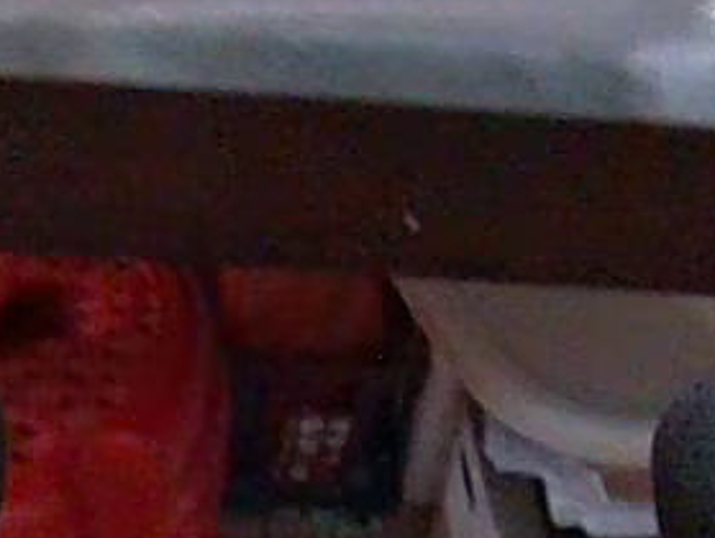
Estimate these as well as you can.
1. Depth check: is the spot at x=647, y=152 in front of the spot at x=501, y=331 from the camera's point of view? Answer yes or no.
Yes.
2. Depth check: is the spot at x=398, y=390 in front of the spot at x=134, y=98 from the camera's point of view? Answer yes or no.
No.
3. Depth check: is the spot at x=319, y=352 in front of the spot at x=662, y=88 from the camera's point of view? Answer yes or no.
No.
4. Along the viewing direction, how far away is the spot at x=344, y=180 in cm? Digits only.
26.2
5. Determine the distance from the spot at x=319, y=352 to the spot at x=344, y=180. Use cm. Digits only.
64.7
